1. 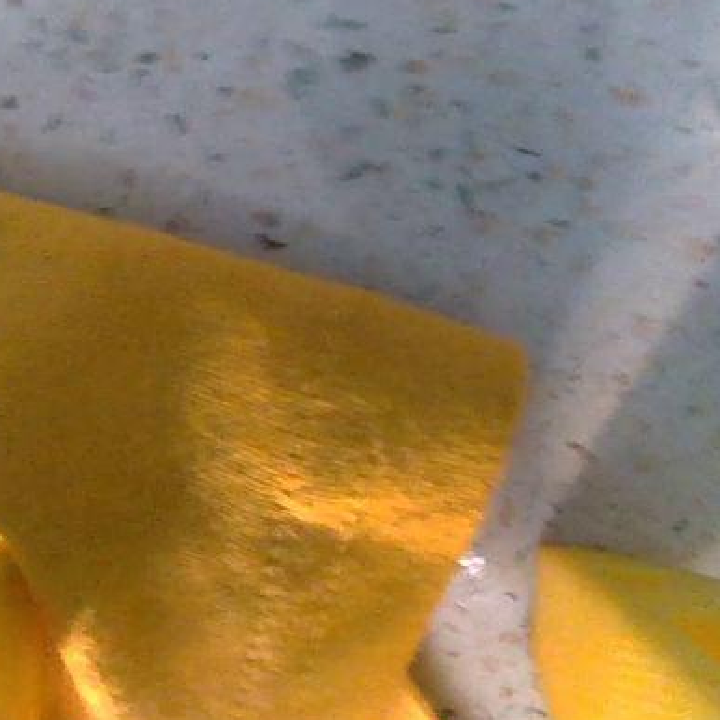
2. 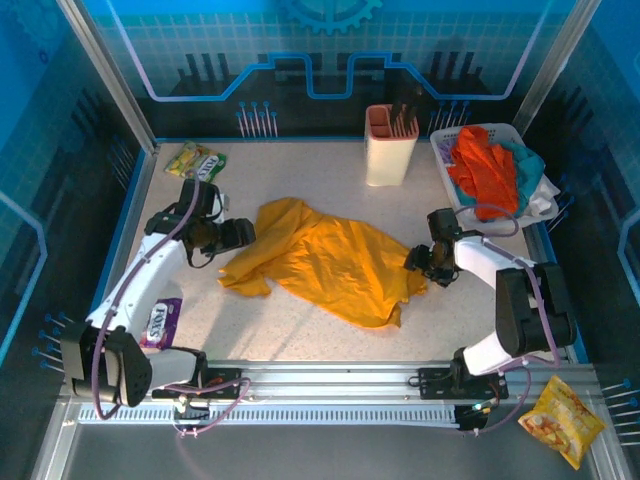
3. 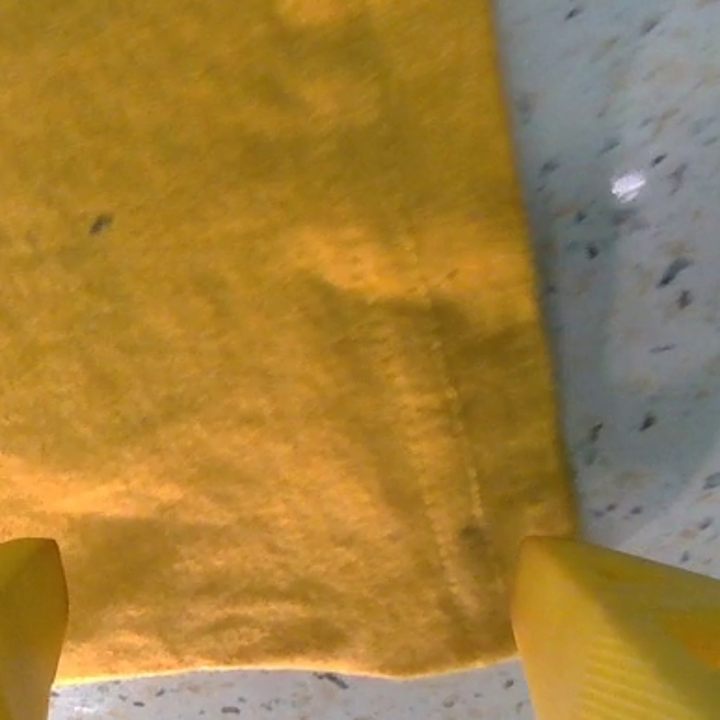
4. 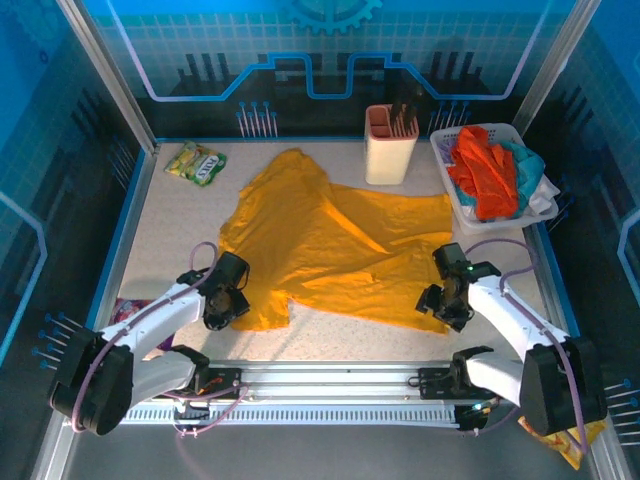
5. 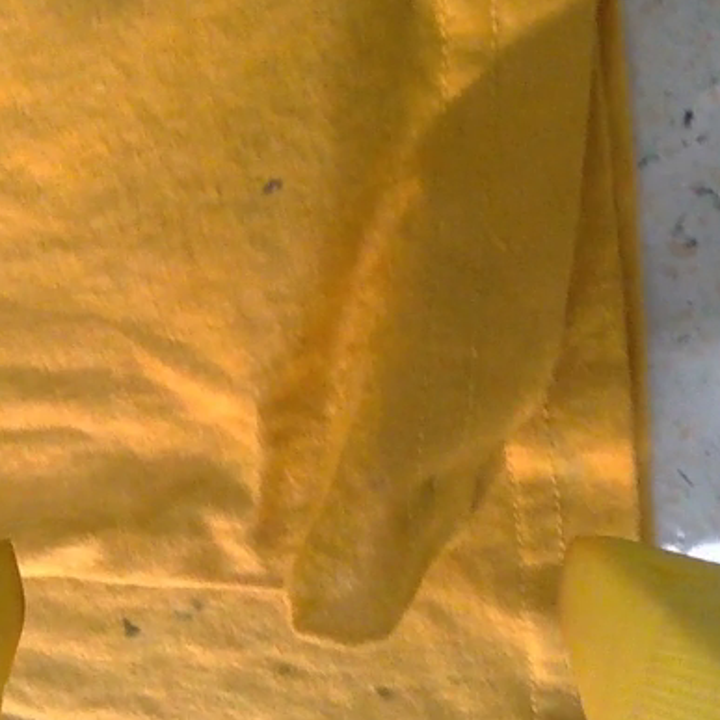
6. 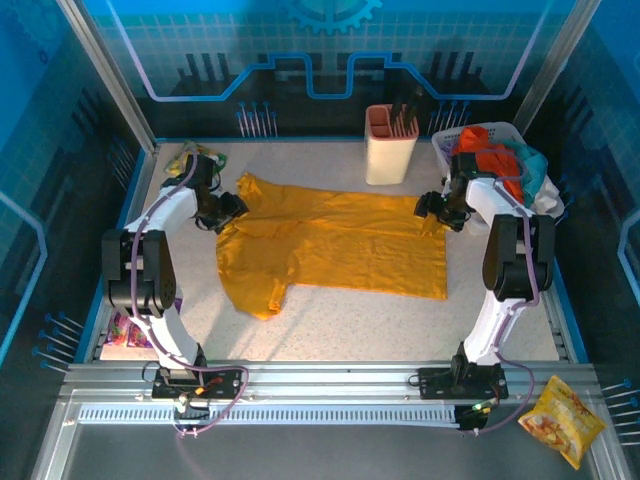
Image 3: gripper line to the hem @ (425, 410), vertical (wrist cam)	Up 1.5 cm
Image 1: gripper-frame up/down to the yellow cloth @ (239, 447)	Up 2.1 cm
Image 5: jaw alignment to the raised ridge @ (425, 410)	Right 2.3 cm and up 0.3 cm
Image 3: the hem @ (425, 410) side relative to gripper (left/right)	Right
